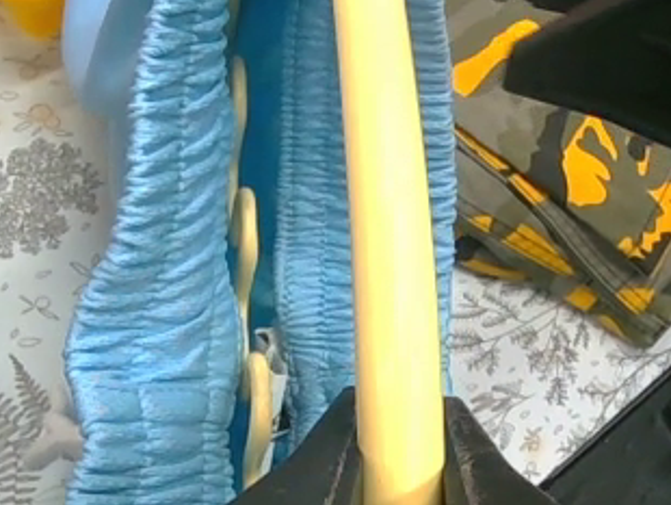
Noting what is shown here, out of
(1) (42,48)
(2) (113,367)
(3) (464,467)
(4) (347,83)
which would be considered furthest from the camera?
(1) (42,48)

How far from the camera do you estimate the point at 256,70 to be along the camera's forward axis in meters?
0.20

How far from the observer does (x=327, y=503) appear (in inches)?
3.62

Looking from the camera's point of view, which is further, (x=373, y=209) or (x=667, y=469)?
(x=667, y=469)

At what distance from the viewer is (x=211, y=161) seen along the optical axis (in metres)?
0.18

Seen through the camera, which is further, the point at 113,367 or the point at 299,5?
the point at 299,5

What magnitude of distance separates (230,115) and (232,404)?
6.1 centimetres

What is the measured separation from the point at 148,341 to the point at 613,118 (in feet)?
0.41

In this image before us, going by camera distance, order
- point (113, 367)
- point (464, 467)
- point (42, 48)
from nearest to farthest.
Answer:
point (464, 467)
point (113, 367)
point (42, 48)

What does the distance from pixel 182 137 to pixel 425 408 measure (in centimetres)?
8.6

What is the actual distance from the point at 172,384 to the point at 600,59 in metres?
0.12

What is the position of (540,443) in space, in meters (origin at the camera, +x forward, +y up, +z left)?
(0.486, -0.112, -0.121)

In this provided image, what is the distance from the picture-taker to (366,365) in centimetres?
11.1

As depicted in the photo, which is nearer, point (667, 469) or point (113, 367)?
point (113, 367)

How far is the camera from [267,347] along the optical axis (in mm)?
193

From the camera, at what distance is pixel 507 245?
48.7cm

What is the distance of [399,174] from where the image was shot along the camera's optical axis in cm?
11.9

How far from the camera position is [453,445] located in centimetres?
11.2

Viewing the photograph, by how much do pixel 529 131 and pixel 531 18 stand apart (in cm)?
7.7

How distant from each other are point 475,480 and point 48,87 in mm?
430

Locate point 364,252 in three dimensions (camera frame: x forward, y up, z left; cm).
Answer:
(11.6, 0.0, -0.4)

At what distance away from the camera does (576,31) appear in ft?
0.65

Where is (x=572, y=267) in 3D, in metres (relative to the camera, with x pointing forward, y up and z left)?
(0.497, -0.009, -0.142)
